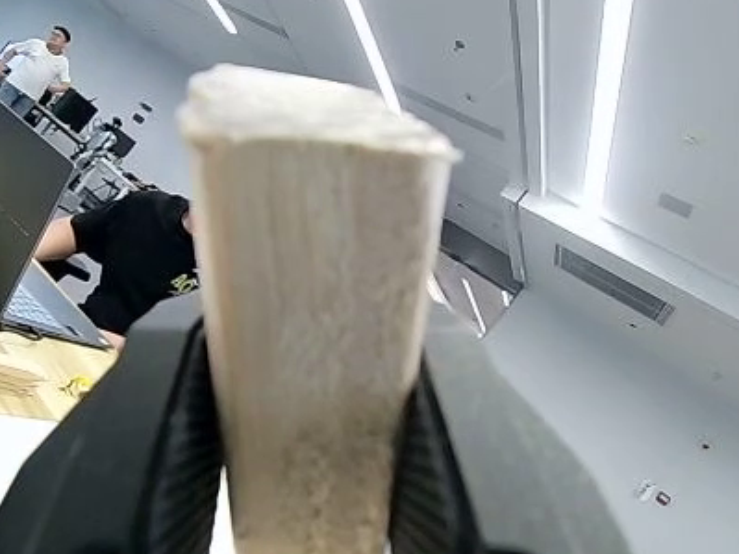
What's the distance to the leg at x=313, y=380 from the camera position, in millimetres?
The z-distance from the camera to the leg at x=313, y=380 is 68 mm.

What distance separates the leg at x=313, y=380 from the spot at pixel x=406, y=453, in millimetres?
The distance separating the leg at x=313, y=380 and the spot at pixel x=406, y=453 is roughly 16 mm.

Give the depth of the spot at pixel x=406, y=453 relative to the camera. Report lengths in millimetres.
From the viewpoint of this photo, the spot at pixel x=406, y=453 is 72 mm away.

